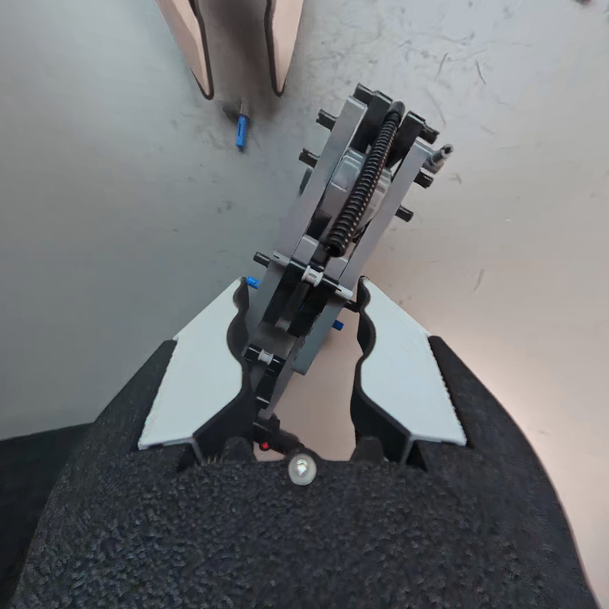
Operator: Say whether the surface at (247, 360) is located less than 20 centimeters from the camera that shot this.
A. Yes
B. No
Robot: A
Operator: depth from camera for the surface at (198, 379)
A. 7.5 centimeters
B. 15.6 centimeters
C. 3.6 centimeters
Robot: A
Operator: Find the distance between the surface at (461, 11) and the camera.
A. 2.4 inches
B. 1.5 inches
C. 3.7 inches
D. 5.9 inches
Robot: D
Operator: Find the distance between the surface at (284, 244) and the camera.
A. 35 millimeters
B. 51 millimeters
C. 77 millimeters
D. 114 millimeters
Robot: D
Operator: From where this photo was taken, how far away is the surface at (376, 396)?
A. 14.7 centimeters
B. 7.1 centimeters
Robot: B
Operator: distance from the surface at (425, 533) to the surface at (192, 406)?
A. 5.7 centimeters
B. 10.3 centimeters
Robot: A
